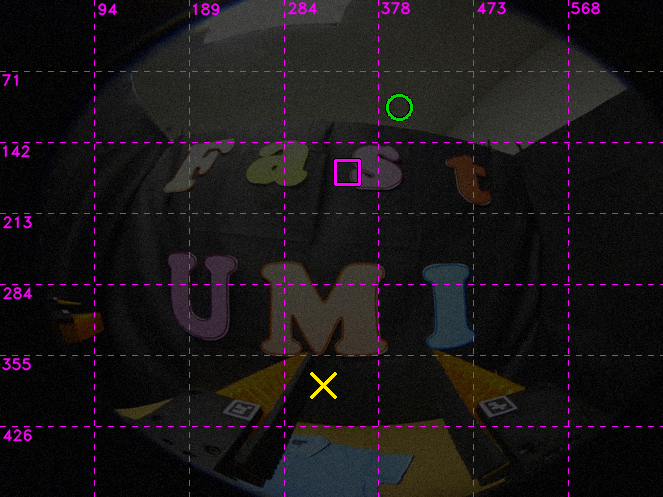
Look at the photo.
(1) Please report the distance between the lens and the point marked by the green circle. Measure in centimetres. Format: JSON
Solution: {"estimate_cm": 189.6}
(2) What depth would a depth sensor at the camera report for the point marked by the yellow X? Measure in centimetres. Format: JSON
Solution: {"estimate_cm": 53.0}
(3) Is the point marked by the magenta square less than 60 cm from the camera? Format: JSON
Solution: {"estimate": false}
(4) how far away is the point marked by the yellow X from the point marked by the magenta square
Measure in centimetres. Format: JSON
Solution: {"estimate_cm": 81.5}
